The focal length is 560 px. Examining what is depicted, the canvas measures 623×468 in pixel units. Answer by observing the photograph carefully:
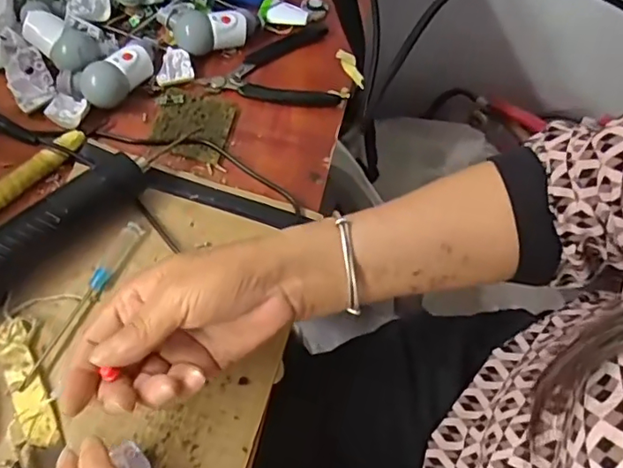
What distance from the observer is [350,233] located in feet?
1.10

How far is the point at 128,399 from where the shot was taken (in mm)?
282

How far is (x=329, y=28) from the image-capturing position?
1.675ft

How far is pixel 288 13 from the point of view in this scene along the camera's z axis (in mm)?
501

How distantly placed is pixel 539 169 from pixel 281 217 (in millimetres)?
179

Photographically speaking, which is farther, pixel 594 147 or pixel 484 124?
pixel 484 124

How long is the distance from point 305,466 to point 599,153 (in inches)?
13.09

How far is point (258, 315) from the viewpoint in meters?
0.32

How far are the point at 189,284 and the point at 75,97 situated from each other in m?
0.23

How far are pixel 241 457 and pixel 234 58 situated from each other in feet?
1.07

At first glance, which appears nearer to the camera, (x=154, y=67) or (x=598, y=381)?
(x=598, y=381)

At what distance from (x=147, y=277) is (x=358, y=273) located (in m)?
0.12

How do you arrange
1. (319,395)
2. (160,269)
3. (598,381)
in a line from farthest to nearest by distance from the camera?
1. (319,395)
2. (160,269)
3. (598,381)

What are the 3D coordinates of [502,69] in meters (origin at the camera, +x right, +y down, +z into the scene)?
(0.319, -0.276, 0.951)

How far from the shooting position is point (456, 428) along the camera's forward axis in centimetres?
40.0

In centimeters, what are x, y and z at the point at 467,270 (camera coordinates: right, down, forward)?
(9.8, 2.3, 36.0)

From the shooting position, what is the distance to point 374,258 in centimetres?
33.9

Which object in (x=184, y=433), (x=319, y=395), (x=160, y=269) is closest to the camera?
(x=160, y=269)

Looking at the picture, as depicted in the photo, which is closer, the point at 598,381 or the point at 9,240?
the point at 598,381

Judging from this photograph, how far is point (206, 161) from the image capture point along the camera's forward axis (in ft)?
1.43

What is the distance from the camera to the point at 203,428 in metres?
0.35

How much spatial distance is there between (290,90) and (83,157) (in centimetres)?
17.5

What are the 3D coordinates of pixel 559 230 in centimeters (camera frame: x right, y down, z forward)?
(15.4, -0.2, 35.7)
